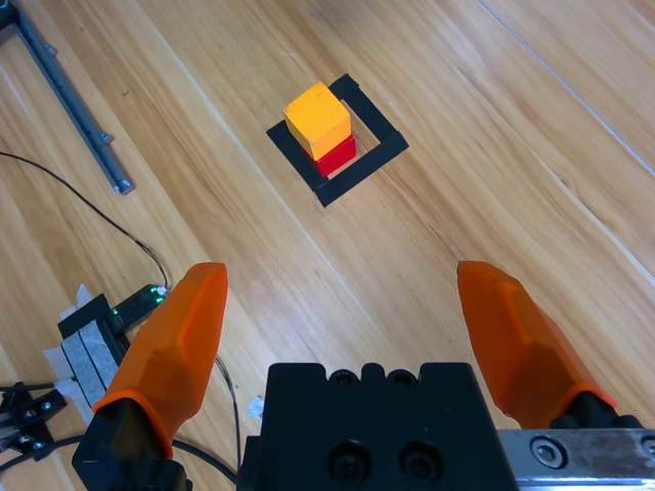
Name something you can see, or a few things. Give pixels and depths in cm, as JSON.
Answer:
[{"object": "metal rail", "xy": [67, 97], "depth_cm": 42.4}, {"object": "tape square", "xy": [374, 153], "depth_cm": 39.2}]

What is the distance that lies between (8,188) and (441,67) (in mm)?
474

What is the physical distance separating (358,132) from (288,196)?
0.095m

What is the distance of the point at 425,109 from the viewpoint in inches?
15.49

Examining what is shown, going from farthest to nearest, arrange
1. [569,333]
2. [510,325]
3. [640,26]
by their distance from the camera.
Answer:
[640,26] → [569,333] → [510,325]

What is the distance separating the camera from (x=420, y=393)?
7.8 centimetres

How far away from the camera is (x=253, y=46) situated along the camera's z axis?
426mm

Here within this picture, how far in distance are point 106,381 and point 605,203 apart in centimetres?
48.0

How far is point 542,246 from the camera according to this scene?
360 mm

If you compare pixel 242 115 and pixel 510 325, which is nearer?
pixel 510 325

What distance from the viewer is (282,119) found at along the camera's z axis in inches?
16.08

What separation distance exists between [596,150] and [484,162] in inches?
4.00

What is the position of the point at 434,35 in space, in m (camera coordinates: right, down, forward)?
(0.109, -0.223, 0.406)

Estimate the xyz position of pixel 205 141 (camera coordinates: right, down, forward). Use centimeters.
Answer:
(-12.6, -11.6, 41.4)

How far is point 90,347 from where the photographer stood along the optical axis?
0.369m

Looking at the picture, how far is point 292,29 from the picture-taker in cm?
42.5

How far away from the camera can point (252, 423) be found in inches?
14.18
